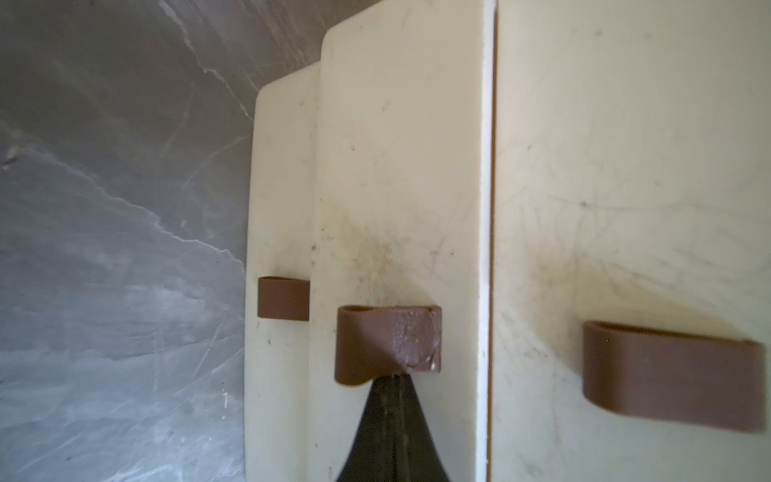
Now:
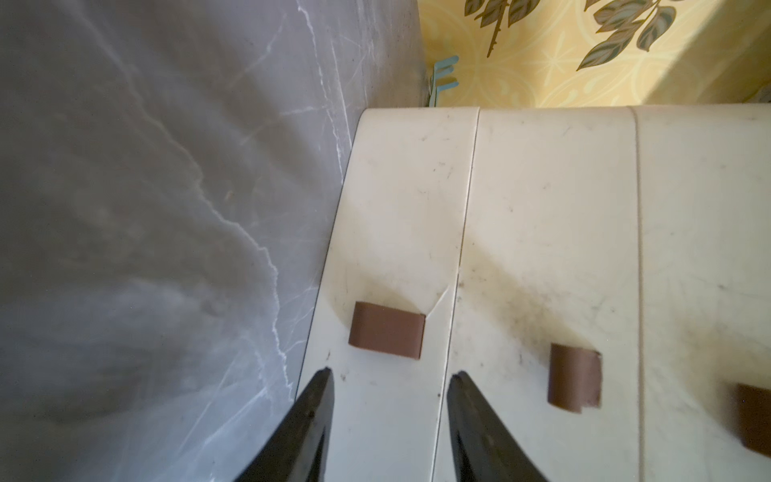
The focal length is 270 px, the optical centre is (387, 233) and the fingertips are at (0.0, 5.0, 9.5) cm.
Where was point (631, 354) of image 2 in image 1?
[471, 303]
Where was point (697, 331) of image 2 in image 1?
[551, 263]
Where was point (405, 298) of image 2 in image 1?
[300, 267]
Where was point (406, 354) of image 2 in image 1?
[300, 318]
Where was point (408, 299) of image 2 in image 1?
[301, 267]
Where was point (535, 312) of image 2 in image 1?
[377, 267]
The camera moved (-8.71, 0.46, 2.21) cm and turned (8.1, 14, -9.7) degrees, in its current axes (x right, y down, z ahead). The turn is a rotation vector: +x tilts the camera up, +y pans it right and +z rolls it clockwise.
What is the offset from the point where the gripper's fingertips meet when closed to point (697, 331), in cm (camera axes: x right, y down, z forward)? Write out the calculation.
Same point in image 1: (551, 263)
Lens distortion: small
Corrected for the turn = (551, 263) rotated by (-8.1, -14, 9.7) degrees = (465, 317)
Disparity in x = 465 - 697 = -232 px
Pixels from centre = 465 - 387 = 78 px
Depth = (focal length * move right - pixels from centre * move ahead) / disparity = (270 * (-8.71) - 78 * 2.21) / (-232) = (-2351.7 - 172.38) / (-232) = -2524.08 / (-232) = 10.9 cm
Right of the camera: about 12.6 cm
Down from the camera: about 3.7 cm
Offset = (right, down, depth) - fingertips = (12.6, 3.7, 10.9) - (0.0, 5.0, 9.5) = (12.6, -1.3, 1.4) cm
If I closed now, would that point be between the fingertips? no
